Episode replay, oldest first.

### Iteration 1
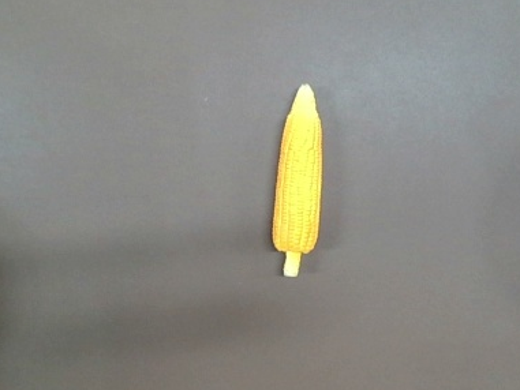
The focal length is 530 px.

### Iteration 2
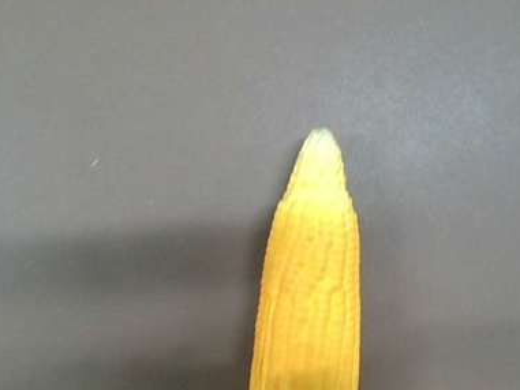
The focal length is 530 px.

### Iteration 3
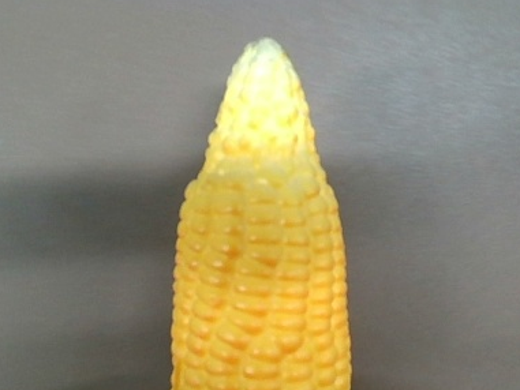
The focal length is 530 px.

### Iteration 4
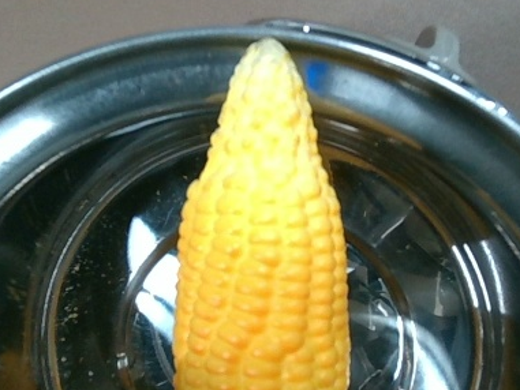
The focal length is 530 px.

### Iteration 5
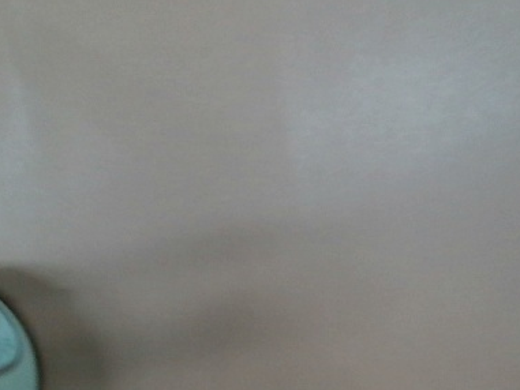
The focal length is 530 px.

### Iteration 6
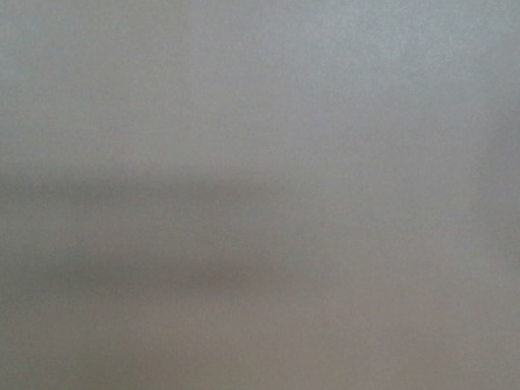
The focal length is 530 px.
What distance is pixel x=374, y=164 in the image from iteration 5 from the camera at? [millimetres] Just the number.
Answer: 568
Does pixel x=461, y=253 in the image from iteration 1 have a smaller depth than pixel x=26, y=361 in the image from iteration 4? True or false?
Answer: false
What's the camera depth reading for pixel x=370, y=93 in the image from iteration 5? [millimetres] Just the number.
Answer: 563
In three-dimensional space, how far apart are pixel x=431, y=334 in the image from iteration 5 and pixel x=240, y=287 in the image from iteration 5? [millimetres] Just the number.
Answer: 222
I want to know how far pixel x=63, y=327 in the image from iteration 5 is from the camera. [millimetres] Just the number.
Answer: 626
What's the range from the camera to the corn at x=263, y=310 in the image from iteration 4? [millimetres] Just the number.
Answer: 114
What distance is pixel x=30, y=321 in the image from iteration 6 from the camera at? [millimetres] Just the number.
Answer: 646
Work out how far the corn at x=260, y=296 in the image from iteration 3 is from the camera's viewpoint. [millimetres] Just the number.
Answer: 116
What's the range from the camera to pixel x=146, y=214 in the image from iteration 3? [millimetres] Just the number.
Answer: 173
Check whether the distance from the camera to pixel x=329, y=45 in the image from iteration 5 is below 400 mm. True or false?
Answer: false
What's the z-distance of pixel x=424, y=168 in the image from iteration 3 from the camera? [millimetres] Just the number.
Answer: 165
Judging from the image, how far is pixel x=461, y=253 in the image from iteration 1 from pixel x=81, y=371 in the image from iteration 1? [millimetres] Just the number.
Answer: 480
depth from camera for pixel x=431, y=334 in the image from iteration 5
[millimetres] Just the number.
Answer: 573
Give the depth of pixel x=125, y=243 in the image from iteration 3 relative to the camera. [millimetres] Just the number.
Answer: 174
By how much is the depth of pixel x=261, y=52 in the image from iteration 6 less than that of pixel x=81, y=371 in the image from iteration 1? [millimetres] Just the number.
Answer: 87
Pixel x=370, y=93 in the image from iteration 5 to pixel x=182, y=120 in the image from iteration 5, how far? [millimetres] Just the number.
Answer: 206
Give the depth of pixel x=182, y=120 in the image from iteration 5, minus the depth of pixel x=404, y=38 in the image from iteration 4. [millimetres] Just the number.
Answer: 333
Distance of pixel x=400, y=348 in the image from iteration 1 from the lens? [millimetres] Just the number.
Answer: 611
